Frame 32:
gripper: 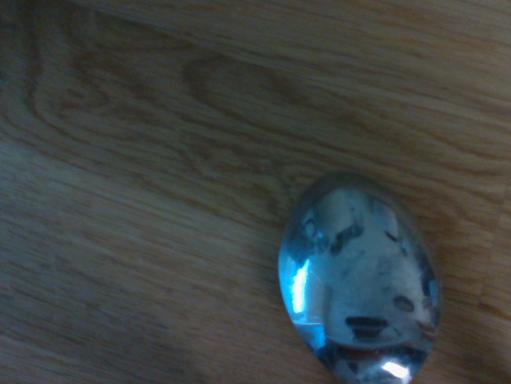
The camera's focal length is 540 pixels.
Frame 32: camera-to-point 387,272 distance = 13.1 centimeters
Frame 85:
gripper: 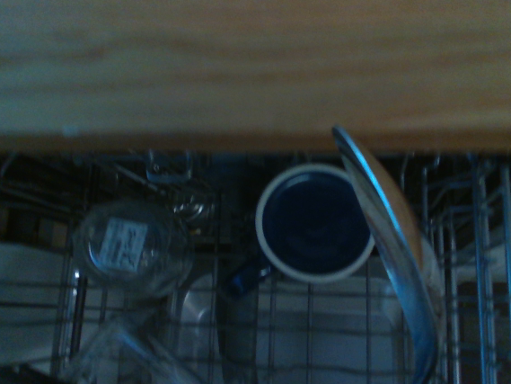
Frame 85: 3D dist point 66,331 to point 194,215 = 12.7 centimeters
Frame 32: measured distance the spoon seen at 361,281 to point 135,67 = 9.0 centimeters
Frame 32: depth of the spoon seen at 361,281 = 13.1 centimeters
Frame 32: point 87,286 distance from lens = 15.1 centimeters
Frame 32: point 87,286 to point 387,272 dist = 8.0 centimeters
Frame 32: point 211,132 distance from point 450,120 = 7.0 centimeters
